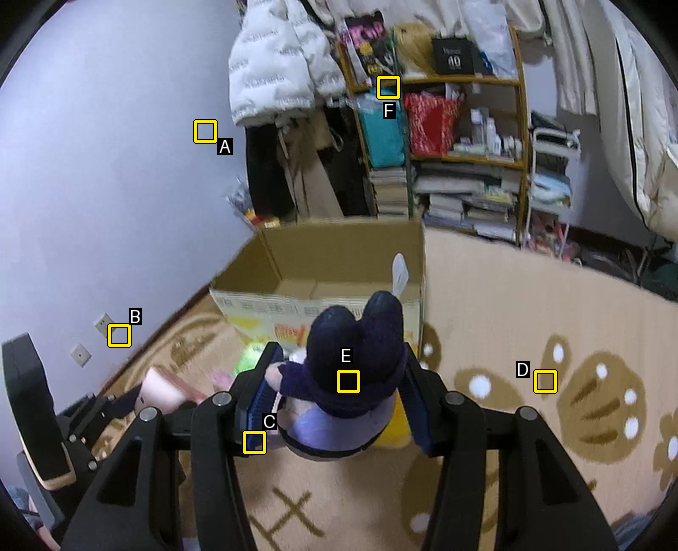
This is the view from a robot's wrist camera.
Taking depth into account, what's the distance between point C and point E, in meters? 0.035 m
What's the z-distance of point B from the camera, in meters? 0.865 m
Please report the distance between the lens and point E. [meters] 0.076 m
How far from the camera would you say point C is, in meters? 0.065 m
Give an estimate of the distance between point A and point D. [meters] 1.421 m
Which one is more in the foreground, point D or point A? point D
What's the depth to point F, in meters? 0.795 m
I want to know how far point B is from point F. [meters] 1.557 m
